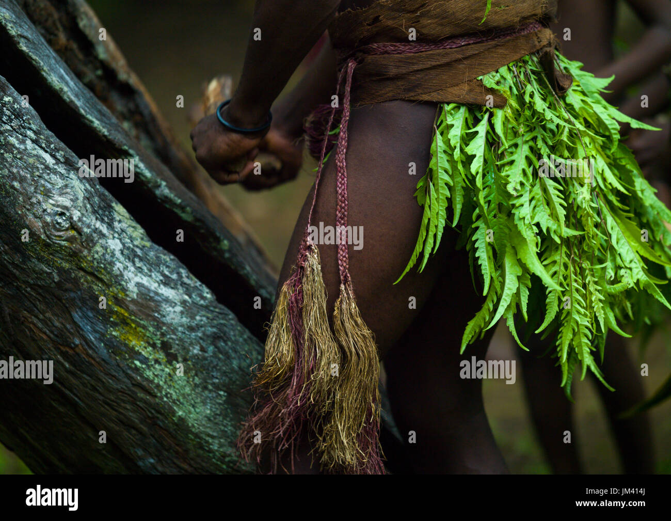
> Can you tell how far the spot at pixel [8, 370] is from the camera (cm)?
126.6
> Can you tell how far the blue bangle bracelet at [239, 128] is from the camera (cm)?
123.9
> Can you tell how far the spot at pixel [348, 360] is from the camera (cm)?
112.5
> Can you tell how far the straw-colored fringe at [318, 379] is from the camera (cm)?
111.5
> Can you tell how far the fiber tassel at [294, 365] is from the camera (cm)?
113.5
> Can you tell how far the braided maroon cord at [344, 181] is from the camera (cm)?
113.0
